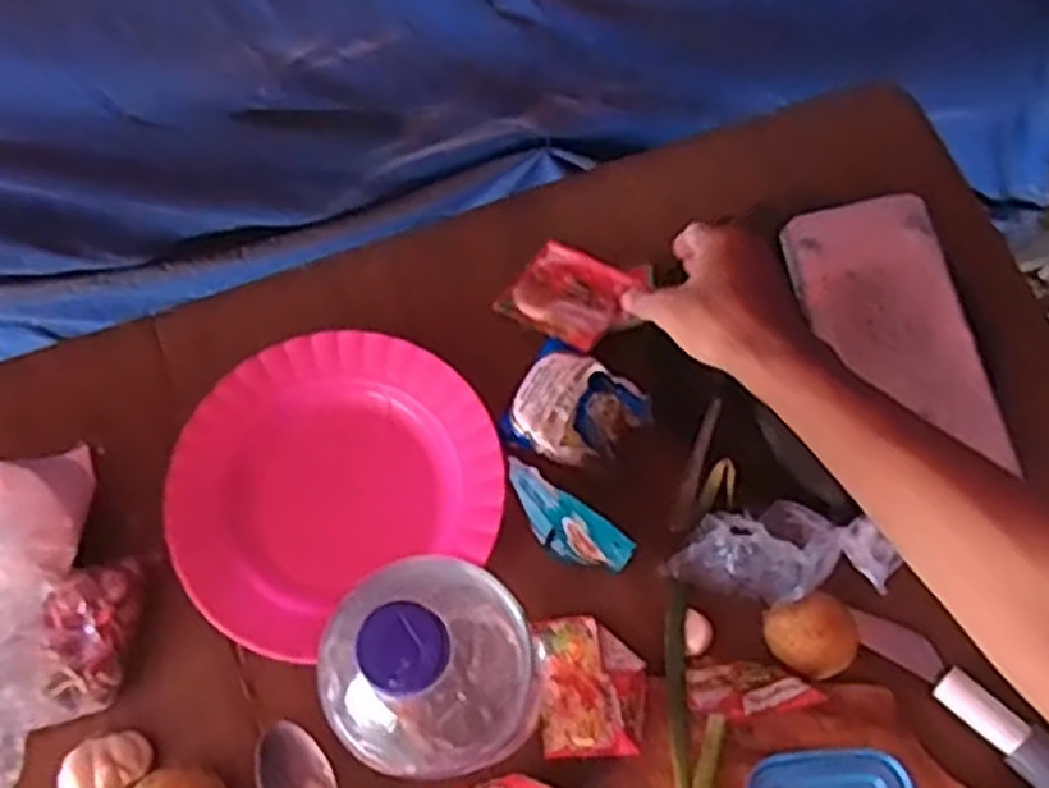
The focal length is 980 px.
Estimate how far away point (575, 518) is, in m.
0.58
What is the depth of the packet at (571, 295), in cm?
70.8
